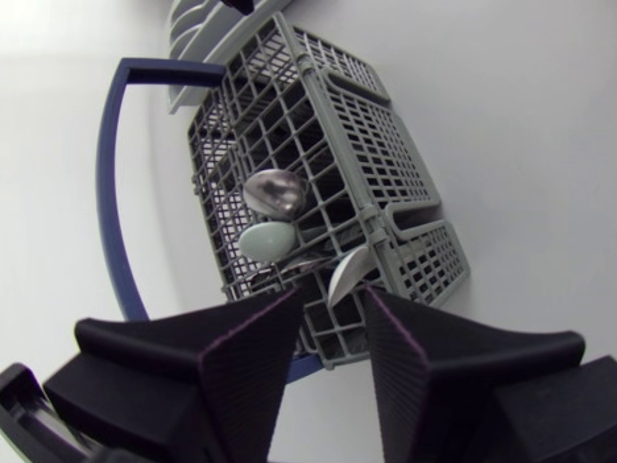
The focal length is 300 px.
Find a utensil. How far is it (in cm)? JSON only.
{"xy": [273, 186], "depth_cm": 14.9}
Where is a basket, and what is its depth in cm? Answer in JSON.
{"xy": [294, 116], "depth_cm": 16.2}
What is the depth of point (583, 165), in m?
0.163
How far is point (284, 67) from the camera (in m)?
0.164
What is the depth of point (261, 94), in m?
0.176
